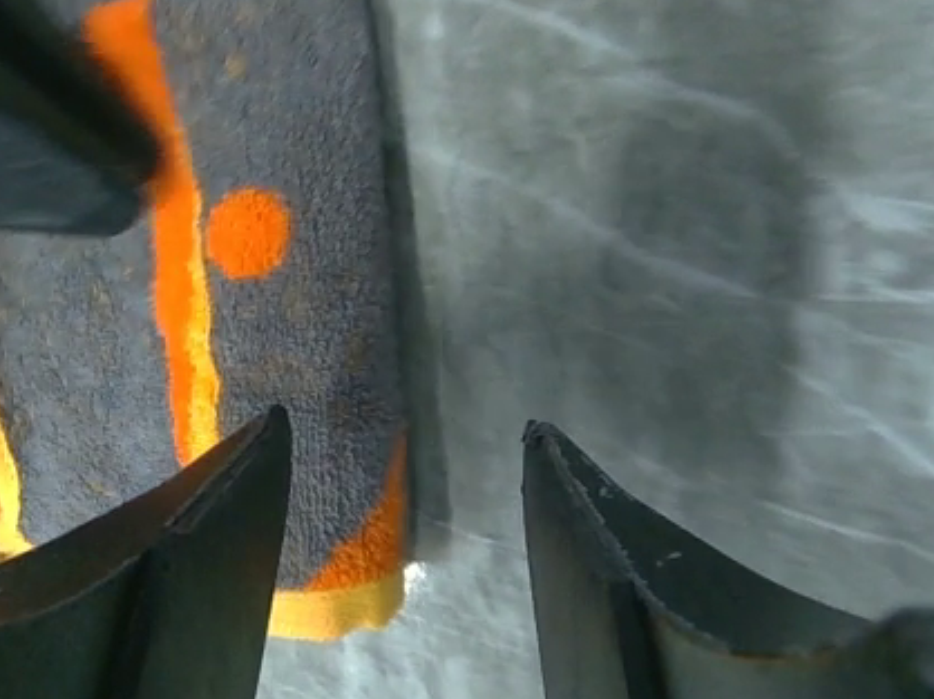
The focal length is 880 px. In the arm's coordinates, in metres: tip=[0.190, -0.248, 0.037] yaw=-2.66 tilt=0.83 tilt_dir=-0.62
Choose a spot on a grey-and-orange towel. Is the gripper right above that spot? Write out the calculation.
Grey-and-orange towel: at (81, 362)
Going straight down, the gripper lands at: (478, 401)
Gap right in the picture ≈ -0.091 m
Gap up in the picture ≈ 0.001 m
Picture right, in the arm's axes = (cos(yaw), sin(yaw)) = (cos(-2.66), sin(-2.66)) = (-0.886, -0.463)
Picture up, in the arm's axes = (-sin(yaw), cos(yaw)) = (0.463, -0.886)
Move = gap right * picture right + gap up * picture up = -0.091 * (-0.886, -0.463) + 0.001 * (0.463, -0.886) = (0.081, 0.041) m
New position = tip + move = (0.190, -0.248) + (0.081, 0.041) = (0.271, -0.207) m
Length of the move = sqrt(0.081^2 + 0.041^2) = 0.091 m
Lined up (within 0.02 m)? 0.091 >= 0.02, so no
